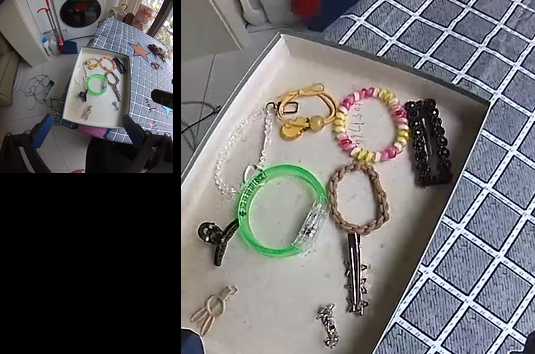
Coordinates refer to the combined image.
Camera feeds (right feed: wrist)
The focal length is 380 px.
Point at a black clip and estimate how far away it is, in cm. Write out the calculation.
Position in the image: (427, 142)
Edge pixels: (410, 145), (447, 139)
Size in pixels = sqrt((447 - 410)^2 + (145 - 139)^2) = 37 px
True size: about 3.2 cm
Distance from the camera = focal length * true size / size in pixels = 380 * 3.2 / 37 = 32.9 cm
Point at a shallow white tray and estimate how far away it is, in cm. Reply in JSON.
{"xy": [188, 230], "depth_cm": 32.9}
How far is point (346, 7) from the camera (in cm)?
99.3
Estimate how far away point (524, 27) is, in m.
0.339
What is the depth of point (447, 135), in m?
0.318
